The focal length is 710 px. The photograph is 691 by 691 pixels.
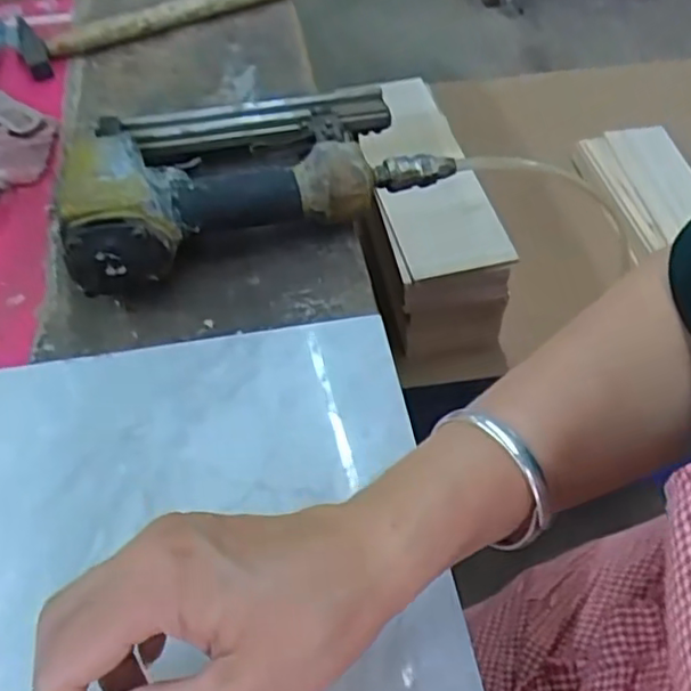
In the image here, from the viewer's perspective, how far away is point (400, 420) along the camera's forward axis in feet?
1.309

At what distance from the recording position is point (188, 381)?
1.353 ft

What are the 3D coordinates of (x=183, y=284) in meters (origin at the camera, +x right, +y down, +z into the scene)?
(-0.106, -0.040, 0.468)

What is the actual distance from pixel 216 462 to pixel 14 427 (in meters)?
0.113

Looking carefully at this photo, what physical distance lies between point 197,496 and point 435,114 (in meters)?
0.511

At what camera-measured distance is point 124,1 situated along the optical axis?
2.245ft

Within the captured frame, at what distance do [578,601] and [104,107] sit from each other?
508 mm

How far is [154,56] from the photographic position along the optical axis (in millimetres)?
620

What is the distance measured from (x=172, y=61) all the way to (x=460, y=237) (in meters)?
0.297

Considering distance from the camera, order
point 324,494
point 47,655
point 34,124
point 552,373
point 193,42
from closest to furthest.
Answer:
point 47,655
point 552,373
point 324,494
point 34,124
point 193,42

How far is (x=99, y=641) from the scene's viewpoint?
234 mm

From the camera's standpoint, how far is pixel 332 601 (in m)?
0.237

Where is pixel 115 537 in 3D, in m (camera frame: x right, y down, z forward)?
(-0.116, 0.097, 0.360)

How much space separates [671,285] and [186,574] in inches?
8.97

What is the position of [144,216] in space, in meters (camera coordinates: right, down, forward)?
(-0.119, -0.077, 0.424)

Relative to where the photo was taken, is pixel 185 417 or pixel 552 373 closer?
pixel 552 373

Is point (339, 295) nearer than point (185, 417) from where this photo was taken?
No

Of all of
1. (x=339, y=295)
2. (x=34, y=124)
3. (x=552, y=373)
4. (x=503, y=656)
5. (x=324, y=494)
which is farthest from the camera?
(x=34, y=124)

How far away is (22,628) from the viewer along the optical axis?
1.096ft

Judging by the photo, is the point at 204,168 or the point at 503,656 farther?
the point at 204,168

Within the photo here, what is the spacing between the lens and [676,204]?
3.170 feet

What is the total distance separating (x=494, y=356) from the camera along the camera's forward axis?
0.757 metres

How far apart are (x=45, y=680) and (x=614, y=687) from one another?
0.255m
